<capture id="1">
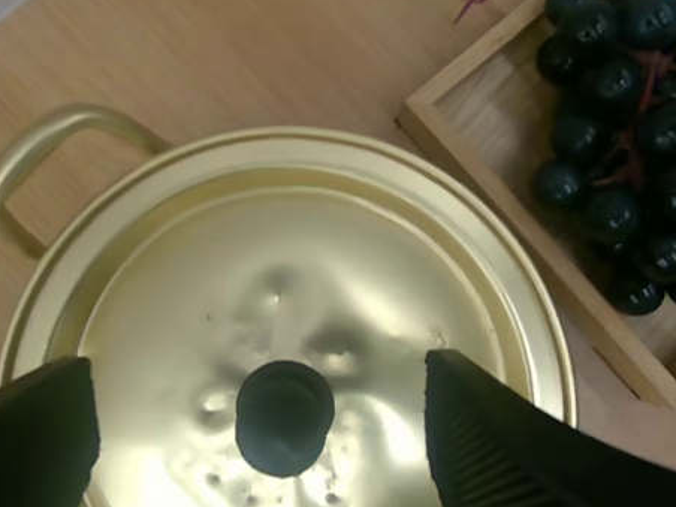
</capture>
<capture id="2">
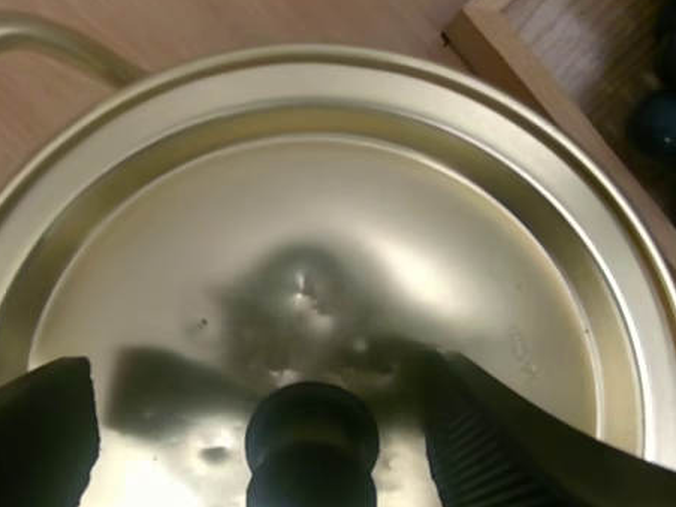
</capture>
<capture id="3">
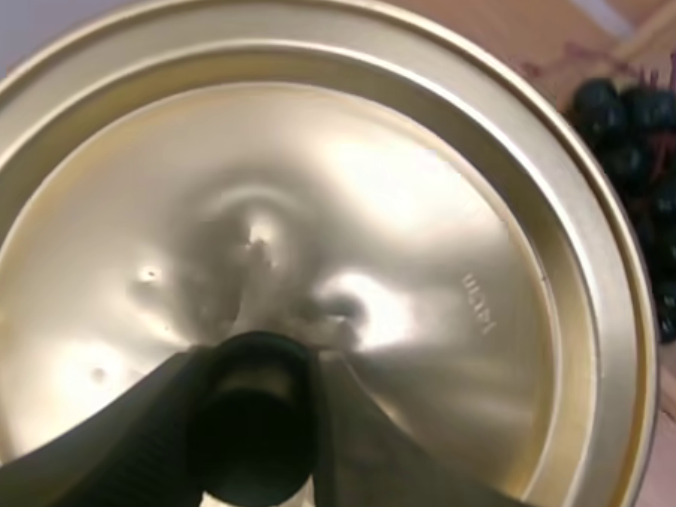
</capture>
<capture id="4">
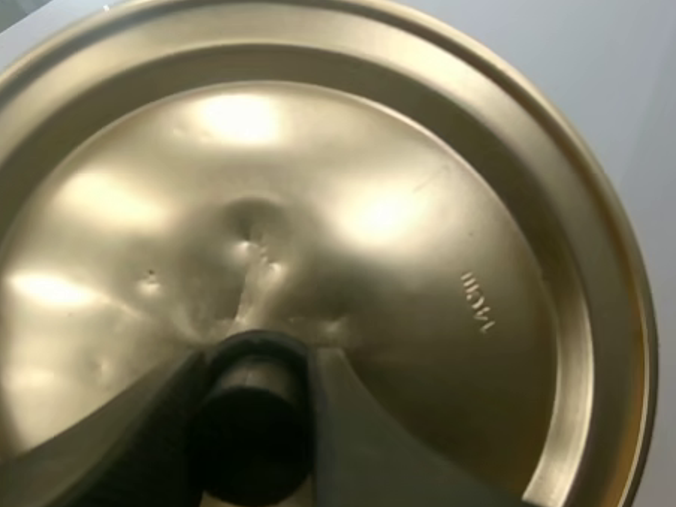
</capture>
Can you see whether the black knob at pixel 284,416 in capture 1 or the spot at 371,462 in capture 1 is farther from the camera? spot at 371,462 in capture 1
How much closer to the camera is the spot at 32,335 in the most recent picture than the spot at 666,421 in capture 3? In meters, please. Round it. 0.13
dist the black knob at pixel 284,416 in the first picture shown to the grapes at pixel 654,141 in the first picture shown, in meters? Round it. 0.16
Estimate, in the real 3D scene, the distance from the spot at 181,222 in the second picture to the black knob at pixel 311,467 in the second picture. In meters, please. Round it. 0.06
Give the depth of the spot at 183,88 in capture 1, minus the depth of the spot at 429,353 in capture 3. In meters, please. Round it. 0.09
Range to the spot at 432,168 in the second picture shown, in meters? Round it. 0.13
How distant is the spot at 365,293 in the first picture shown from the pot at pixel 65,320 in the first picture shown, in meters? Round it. 0.09
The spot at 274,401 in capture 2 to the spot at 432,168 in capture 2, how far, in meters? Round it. 0.06
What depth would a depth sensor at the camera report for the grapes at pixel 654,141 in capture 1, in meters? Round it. 0.20
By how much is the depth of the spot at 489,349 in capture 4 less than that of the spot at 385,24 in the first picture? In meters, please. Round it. 0.10
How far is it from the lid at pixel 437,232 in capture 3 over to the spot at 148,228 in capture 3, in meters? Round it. 0.08
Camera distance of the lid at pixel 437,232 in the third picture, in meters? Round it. 0.16
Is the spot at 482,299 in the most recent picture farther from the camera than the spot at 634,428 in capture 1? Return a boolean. False
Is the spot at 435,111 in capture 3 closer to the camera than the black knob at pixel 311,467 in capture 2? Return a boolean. False
